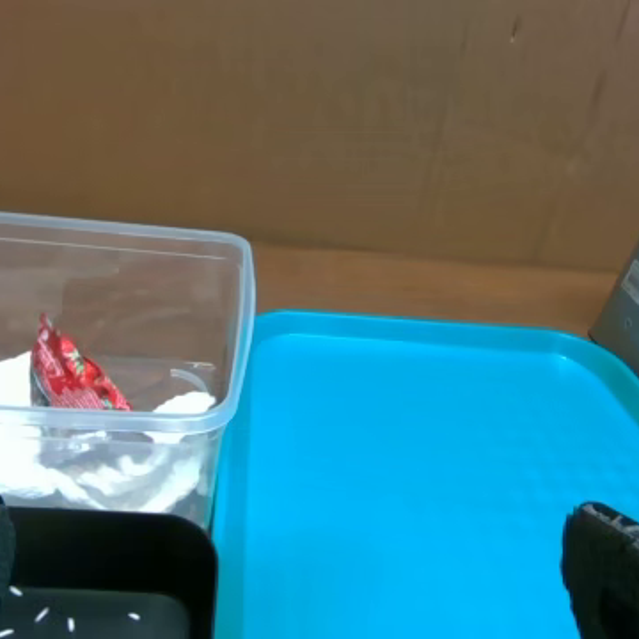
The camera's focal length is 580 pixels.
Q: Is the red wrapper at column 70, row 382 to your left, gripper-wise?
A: yes
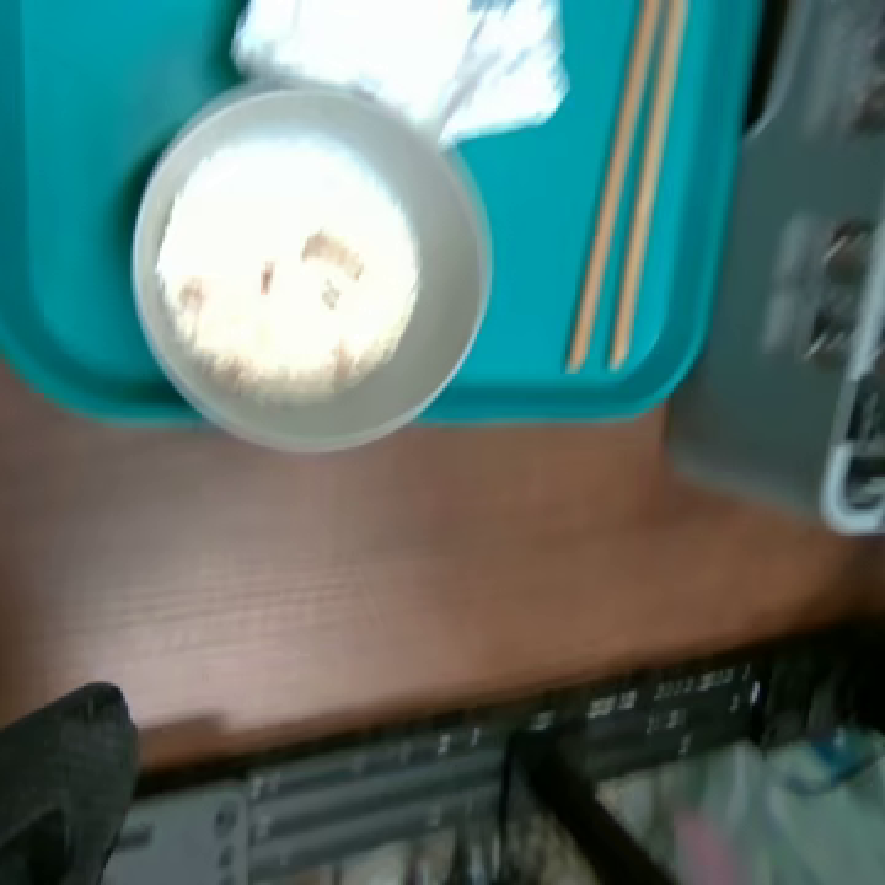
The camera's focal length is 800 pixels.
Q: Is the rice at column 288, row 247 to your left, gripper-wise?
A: yes
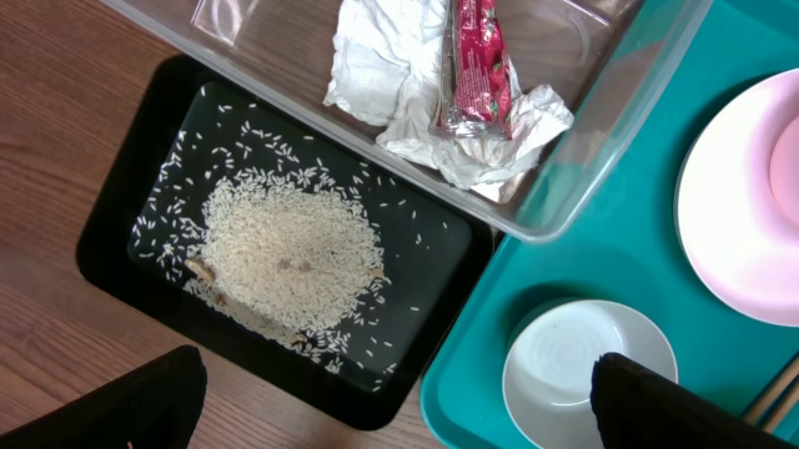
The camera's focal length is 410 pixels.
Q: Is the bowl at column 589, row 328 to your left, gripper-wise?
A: no
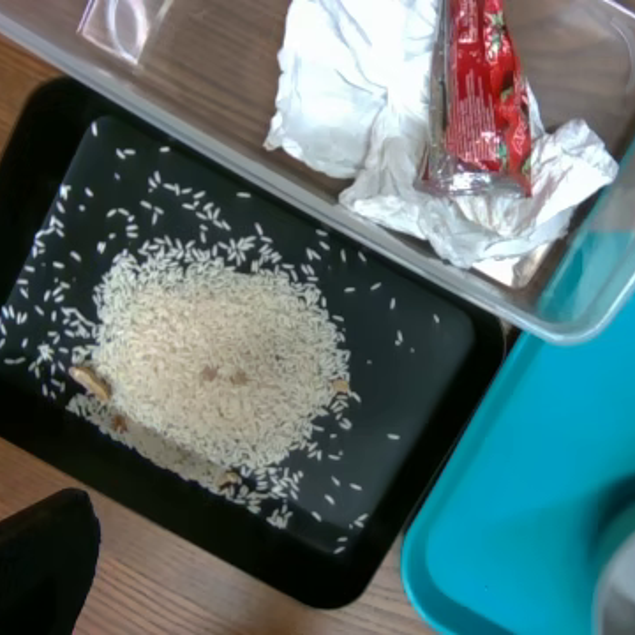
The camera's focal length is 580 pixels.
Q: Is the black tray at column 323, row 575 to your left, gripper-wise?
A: yes
